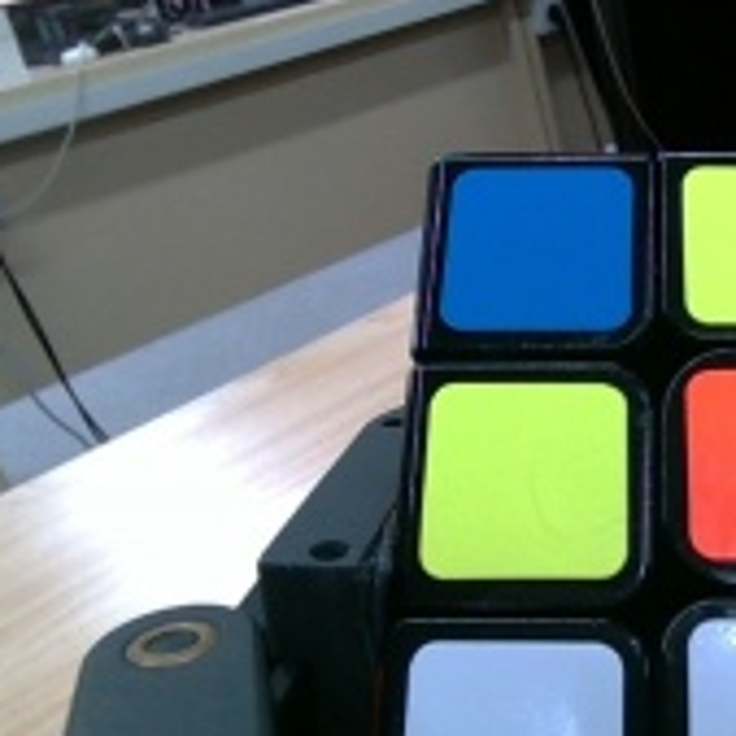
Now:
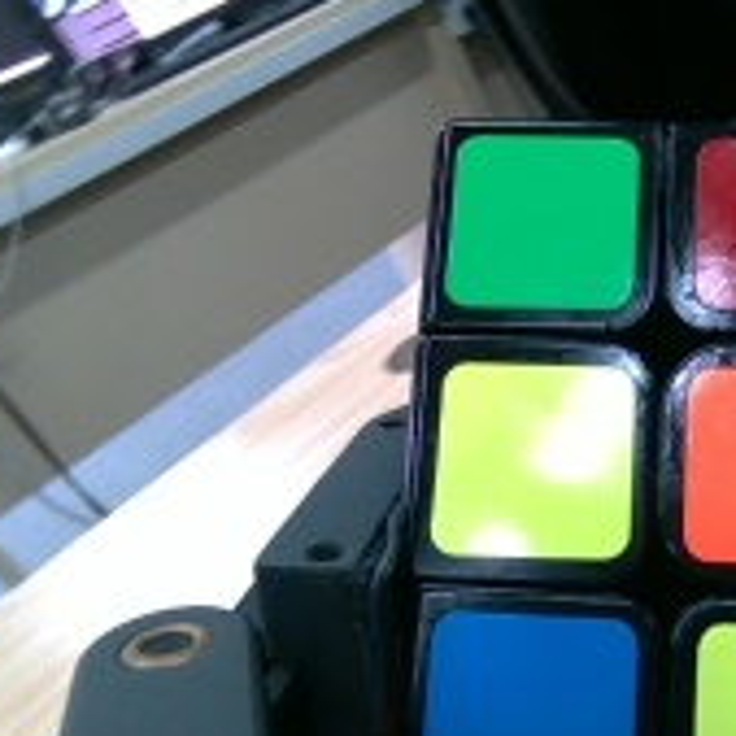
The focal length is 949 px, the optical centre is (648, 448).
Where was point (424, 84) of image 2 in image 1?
[496, 73]
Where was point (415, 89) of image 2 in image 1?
[487, 76]
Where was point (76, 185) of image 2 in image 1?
[137, 101]
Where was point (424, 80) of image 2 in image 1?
[497, 69]
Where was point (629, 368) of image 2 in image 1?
moved
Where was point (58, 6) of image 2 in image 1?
out of view
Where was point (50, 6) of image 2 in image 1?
out of view
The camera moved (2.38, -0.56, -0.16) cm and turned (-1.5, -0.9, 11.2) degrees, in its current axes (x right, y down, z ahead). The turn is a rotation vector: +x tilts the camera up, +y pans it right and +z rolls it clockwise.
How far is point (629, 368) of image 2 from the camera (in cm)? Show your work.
Same point in image 1: it moved, so can't triangulate
Estimated depth: about 8.0 cm
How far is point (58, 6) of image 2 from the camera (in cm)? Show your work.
Same point in image 1: out of view, so can't triangulate
Estimated depth: about 163.7 cm
